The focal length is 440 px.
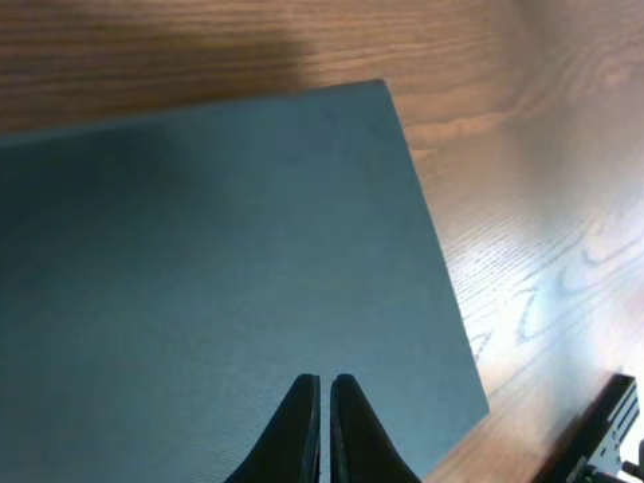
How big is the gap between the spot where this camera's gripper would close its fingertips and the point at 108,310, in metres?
0.08

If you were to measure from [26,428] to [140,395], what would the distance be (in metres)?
0.03

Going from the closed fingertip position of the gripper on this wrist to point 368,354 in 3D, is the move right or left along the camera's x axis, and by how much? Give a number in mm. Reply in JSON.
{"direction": "right", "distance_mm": 22}

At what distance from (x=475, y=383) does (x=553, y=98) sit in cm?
38.5

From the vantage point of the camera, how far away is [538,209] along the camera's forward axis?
1.555 feet

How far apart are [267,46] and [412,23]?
14.4 cm

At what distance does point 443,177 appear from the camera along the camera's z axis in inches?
14.71

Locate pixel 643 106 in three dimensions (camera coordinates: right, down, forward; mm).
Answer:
(501, -210, 673)

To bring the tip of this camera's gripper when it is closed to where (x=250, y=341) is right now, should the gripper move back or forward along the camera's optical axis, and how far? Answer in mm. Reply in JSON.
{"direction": "forward", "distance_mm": 72}

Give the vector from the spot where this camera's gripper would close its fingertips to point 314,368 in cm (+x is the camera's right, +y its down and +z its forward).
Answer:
(-0.2, 2.0, 9.0)

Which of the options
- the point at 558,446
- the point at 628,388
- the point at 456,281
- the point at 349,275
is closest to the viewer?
the point at 349,275

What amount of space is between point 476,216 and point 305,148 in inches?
10.61

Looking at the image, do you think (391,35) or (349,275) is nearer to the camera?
(349,275)

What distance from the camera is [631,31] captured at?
2.111 feet

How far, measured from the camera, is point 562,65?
1.668ft

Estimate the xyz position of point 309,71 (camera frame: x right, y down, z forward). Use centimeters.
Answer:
(-0.9, -11.2, 28.9)

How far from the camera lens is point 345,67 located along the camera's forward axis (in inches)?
12.09

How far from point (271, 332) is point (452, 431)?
134 mm

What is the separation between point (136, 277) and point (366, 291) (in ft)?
0.33

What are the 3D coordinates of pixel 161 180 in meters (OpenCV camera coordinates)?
(-0.055, -0.021, 0.148)

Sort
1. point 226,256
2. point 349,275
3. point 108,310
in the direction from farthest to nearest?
point 349,275, point 226,256, point 108,310

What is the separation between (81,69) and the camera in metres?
0.21

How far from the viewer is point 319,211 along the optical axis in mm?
186

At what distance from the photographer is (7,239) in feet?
0.40

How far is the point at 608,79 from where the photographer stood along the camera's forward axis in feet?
1.93

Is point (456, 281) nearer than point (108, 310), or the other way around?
point (108, 310)

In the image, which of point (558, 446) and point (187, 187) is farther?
point (558, 446)
